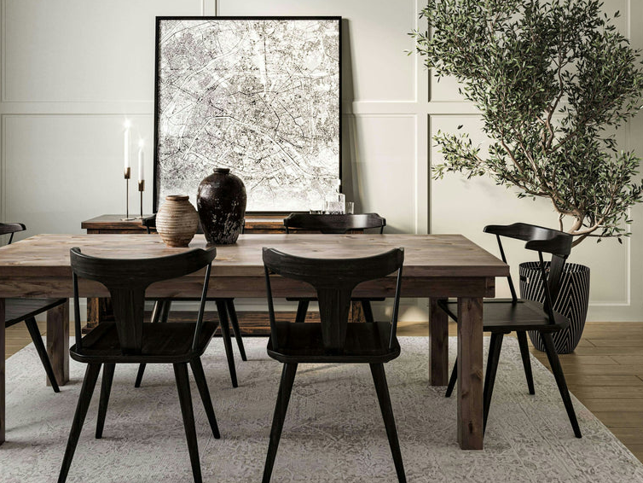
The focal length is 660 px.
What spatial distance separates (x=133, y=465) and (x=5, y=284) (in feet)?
2.65

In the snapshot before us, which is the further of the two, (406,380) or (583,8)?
(583,8)

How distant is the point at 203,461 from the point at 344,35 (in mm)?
3173

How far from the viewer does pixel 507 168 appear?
459cm

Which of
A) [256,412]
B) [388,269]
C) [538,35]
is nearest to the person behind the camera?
[388,269]

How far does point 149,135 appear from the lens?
15.2 ft

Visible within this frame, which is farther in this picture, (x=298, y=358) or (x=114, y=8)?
(x=114, y=8)

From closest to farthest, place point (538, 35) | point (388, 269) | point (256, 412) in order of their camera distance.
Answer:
point (388, 269) → point (256, 412) → point (538, 35)

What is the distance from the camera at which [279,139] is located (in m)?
4.54

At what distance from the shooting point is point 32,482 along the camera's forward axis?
223 cm

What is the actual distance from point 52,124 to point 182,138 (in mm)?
940

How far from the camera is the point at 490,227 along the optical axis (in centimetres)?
323

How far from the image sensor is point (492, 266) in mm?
2393

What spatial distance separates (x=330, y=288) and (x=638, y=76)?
2.91 metres

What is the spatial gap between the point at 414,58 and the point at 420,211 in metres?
1.06

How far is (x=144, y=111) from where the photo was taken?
4.60m

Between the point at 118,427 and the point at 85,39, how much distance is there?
2.98 m

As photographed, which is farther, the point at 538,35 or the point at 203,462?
the point at 538,35

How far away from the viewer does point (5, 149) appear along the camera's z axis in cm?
462

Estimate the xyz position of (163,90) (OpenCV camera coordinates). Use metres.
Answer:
(-1.09, -1.04, 4.54)

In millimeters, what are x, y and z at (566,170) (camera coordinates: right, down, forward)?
(1505, -437, 4047)

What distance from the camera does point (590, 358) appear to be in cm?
376

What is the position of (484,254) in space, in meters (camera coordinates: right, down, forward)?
(0.66, 0.05, 2.68)
